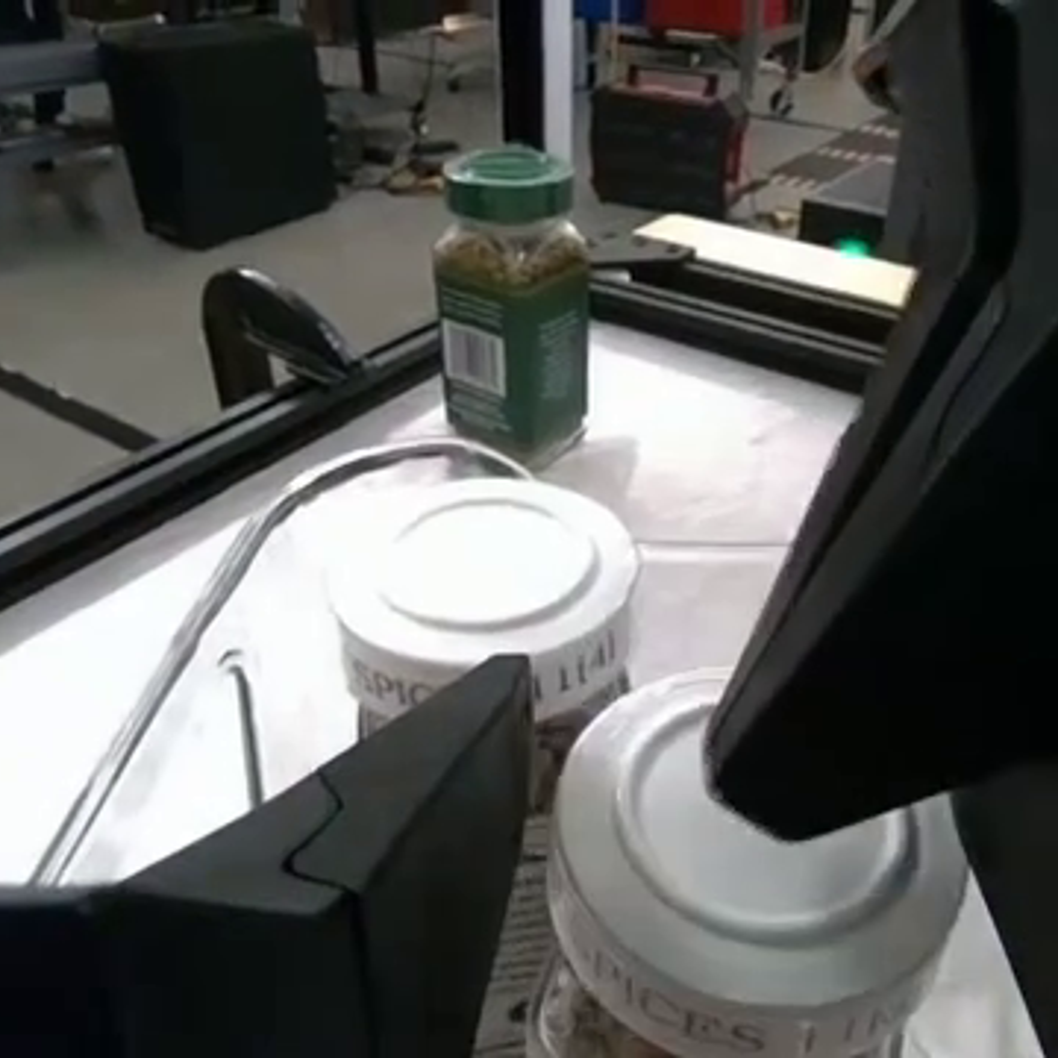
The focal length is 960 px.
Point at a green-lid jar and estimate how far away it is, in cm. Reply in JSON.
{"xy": [512, 248], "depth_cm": 31.9}
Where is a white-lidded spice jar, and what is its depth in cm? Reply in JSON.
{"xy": [492, 571], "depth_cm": 12.3}
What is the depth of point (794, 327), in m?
0.45
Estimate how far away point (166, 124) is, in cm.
267.0
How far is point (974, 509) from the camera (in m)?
0.06
